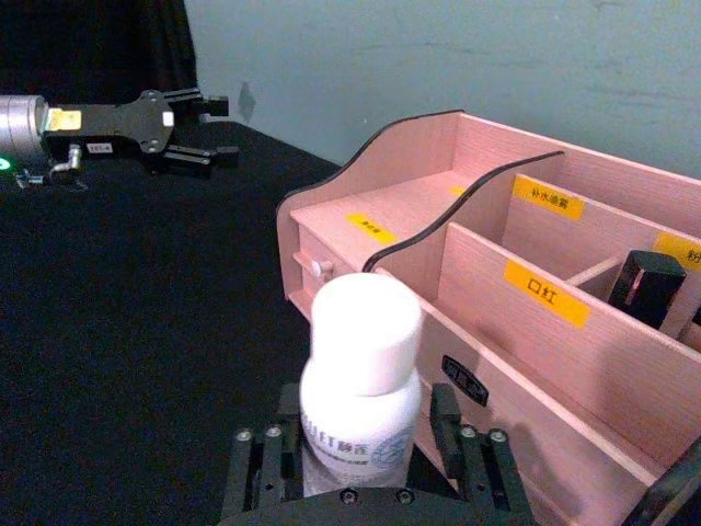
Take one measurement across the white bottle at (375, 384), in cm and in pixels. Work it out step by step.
Physical span ~ 3.8 cm
Endpoints: (300, 384), (418, 385)
Span in pixels = sqrt((418 - 300)**2 + (385 - 384)**2) = 118 px
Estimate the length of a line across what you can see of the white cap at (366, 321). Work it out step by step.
Physical span ~ 3.7 cm
Endpoints: (366, 273), (366, 395)
Span in pixels = 395 - 273 = 122 px
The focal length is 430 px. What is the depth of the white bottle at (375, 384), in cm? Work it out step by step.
Distance from the camera = focal length * physical span / span in pixels = 430 * 3.8 / 118 = 13.8 cm
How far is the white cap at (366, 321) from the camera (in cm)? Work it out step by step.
Distance from the camera = focal length * physical span / span in pixels = 430 * 3.7 / 122 = 13.0 cm
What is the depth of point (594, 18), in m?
0.342
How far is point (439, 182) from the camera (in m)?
0.387
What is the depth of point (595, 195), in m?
0.300
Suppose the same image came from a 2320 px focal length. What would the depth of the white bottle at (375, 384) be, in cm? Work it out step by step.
Distance from the camera = focal length * physical span / span in pixels = 2320 * 3.8 / 118 = 74.7 cm
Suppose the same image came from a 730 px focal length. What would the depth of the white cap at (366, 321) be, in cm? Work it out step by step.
Distance from the camera = focal length * physical span / span in pixels = 730 * 3.7 / 122 = 22.1 cm
